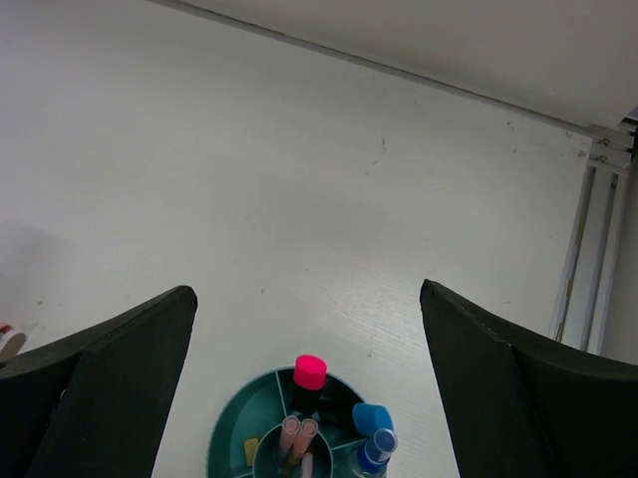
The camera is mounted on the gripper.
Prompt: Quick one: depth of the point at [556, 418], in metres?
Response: From the lens, the point at [556, 418] is about 0.064 metres away.

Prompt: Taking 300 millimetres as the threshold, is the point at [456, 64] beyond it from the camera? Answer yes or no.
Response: Yes.

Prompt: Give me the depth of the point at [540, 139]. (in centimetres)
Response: Along the camera's viewing axis, the point at [540, 139] is 53.6 centimetres out.

